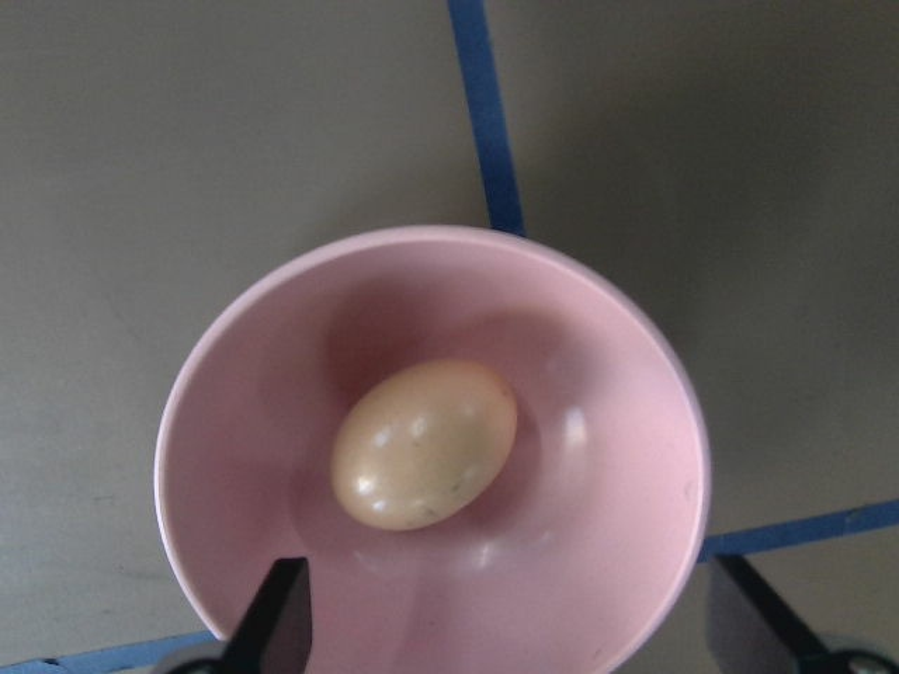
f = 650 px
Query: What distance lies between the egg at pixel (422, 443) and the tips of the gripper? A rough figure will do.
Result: Roughly 0.04 meters.
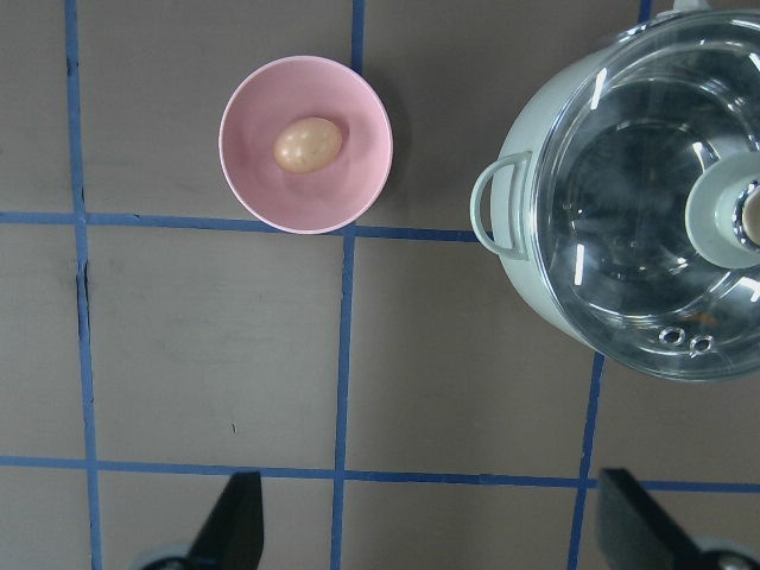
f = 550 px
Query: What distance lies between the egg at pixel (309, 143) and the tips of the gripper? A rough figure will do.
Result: Roughly 0.34 meters.
